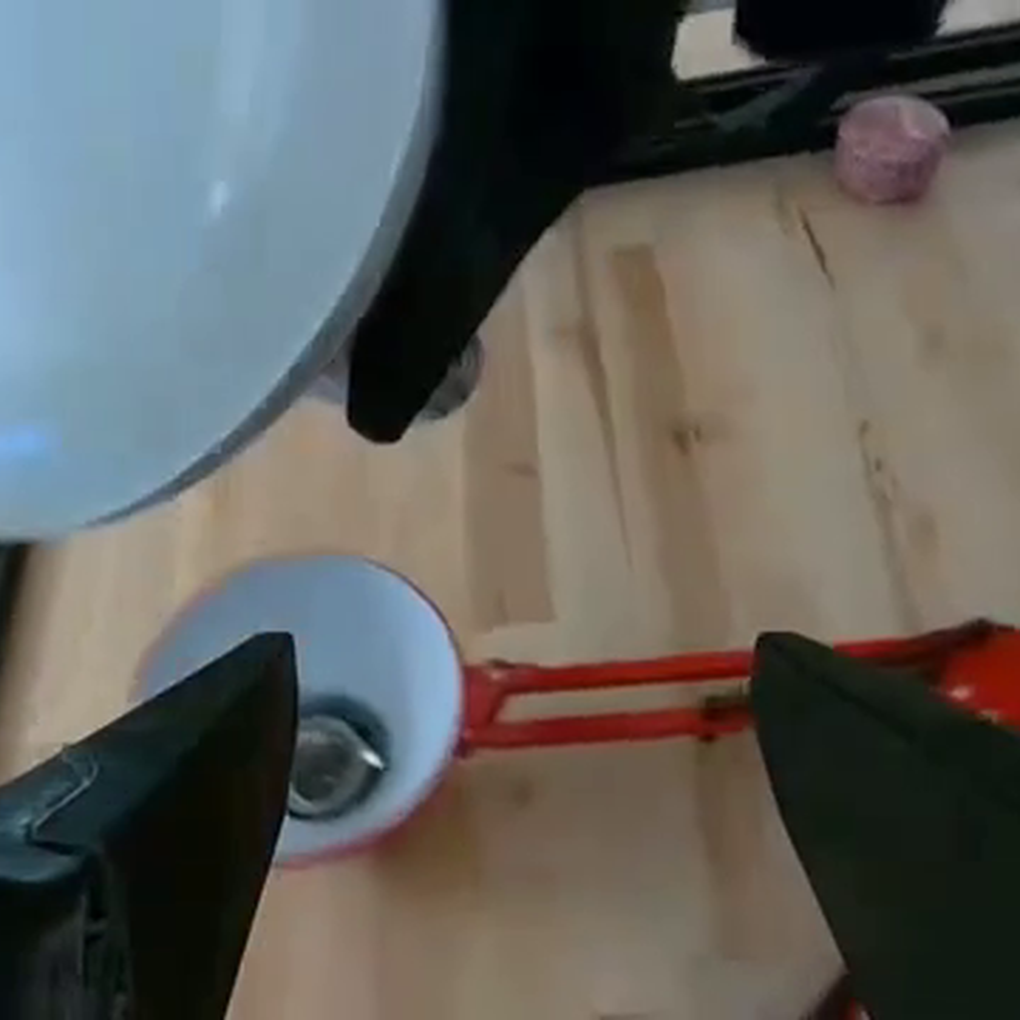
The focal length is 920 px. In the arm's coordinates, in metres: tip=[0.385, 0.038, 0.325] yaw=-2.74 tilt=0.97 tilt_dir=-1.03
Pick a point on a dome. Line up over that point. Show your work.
Dome: pixel (52, 256)
Spot straight below the gripper: (642, 1013)
Error right in the picture ≈ -0.048 m
Error up in the picture ≈ 0.036 m
Picture right, in the arm's axes = (cos(yaw), sin(yaw)) = (cos(-2.74), sin(-2.74)) = (-0.920, -0.391)
Picture up, in the arm's axes = (-sin(yaw), cos(yaw)) = (0.391, -0.920)
Move = error right * picture right + error up * picture up = -0.048 * (-0.920, -0.391) + 0.036 * (0.391, -0.920) = (0.058, -0.014) m
Goal = tip + move = (0.385, 0.038) + (0.058, -0.014) = (0.443, 0.024) m
Distance to move = sqrt(0.058^2 + (-0.014)^2) = 0.060 m
Lined up before the move (within 0.02 m)? 0.060 >= 0.02, so no
